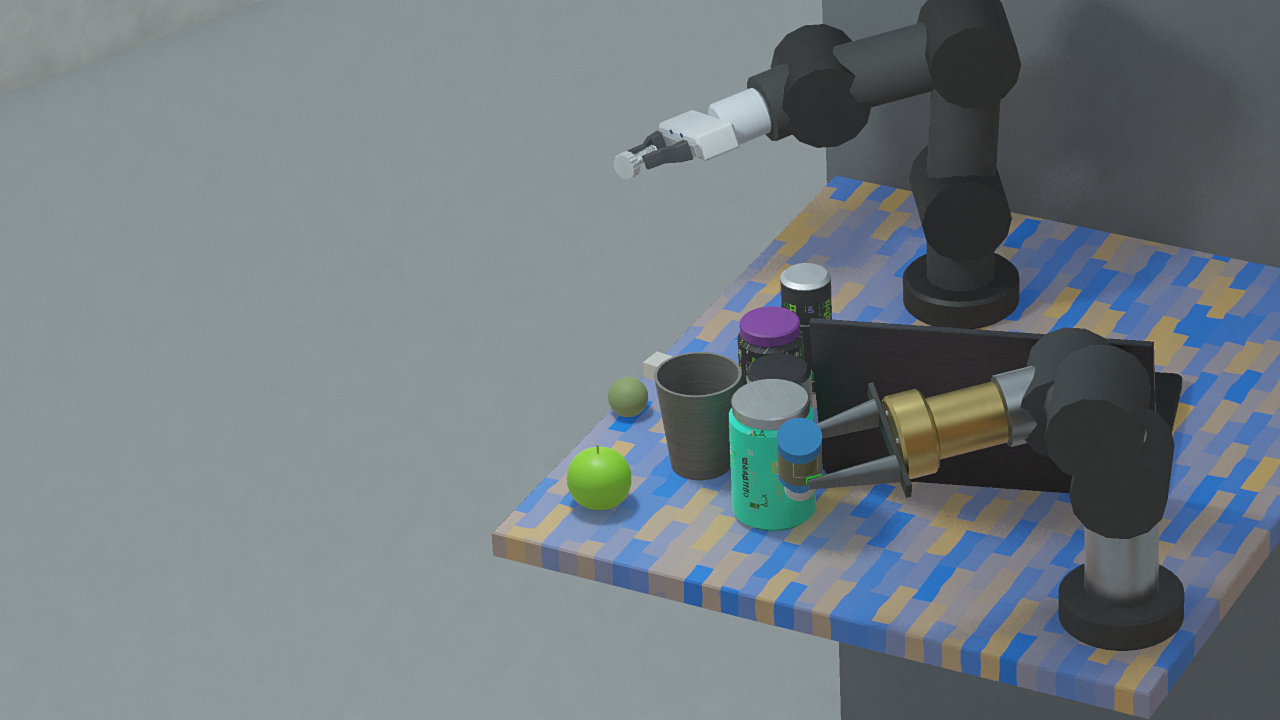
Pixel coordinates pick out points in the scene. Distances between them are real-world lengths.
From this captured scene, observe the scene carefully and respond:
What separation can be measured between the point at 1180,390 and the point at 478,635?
1.561 m

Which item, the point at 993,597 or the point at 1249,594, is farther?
the point at 1249,594

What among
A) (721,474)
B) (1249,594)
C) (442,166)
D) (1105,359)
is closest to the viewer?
(1105,359)

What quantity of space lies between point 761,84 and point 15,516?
74.35 inches

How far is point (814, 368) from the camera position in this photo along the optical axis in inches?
205.12

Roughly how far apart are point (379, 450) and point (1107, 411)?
2381 mm

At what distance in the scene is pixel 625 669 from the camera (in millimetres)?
6652

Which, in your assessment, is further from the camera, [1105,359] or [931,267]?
[931,267]

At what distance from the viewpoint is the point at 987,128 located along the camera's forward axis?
17.944 feet

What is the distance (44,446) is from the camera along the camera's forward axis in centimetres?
718.2

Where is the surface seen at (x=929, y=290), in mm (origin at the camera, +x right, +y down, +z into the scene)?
(311, -75, 5565)

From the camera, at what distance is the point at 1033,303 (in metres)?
5.601

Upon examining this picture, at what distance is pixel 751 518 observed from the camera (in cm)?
522.7

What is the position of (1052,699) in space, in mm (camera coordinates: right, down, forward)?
(485, 399, 6087)

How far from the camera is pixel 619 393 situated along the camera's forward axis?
17.748 feet

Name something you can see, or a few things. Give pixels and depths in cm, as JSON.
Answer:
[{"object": "bolt", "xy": [630, 163], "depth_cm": 546.3}, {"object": "ball", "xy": [628, 396], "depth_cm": 540.7}]

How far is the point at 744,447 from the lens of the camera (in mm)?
5187

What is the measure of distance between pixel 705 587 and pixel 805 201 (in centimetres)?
258.2
